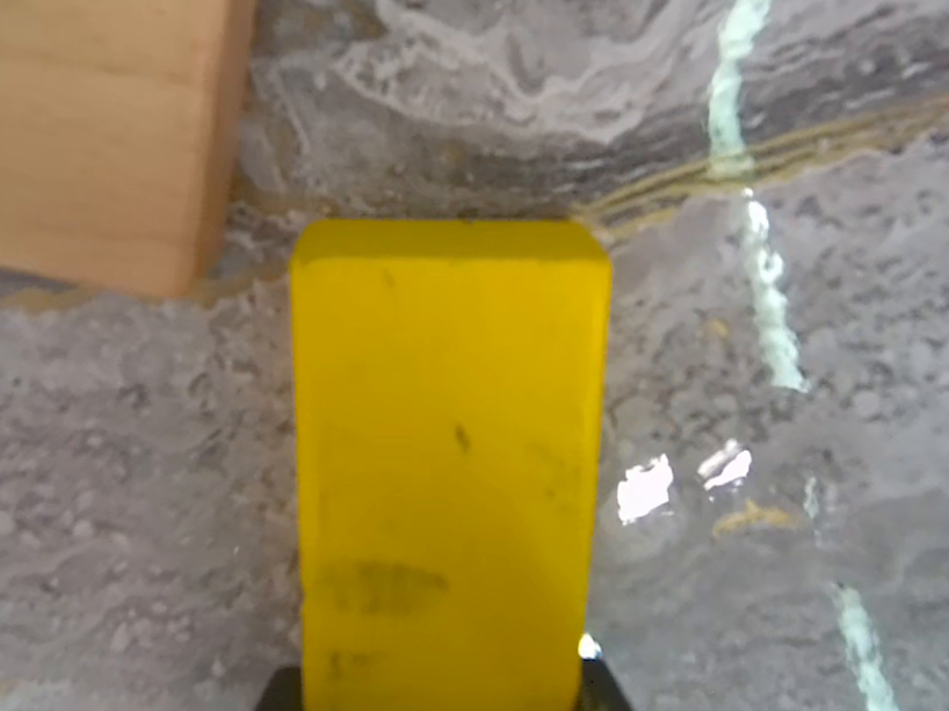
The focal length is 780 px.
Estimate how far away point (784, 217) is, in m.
0.086
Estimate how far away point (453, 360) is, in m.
0.072
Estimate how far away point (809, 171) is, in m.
0.085
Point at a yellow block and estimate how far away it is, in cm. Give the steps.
Location: (444, 318)
Opposite edges: (304, 592), (585, 592)
Size in pixels = 585 - 304 = 281 px
Physical size ≈ 2.8 cm
Depth = focal length · physical size / size in pixels = 780 · 2.8 / 281 = 7.8 cm
